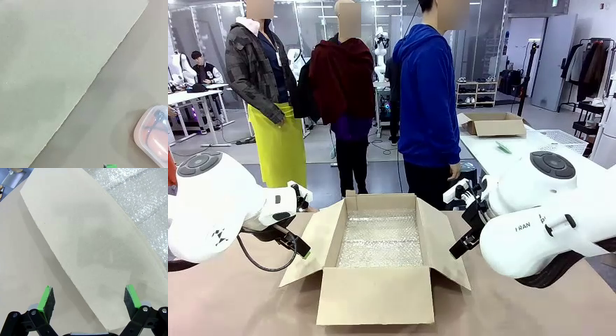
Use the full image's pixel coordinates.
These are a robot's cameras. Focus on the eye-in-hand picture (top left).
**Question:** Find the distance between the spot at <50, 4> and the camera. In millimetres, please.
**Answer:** 180 millimetres from the camera.

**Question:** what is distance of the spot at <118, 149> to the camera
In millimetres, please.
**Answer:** Close to 267 millimetres.

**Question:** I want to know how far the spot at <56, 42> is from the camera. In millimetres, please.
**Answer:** Somewhere near 196 millimetres.

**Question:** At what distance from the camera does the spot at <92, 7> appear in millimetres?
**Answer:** The depth is 218 millimetres.

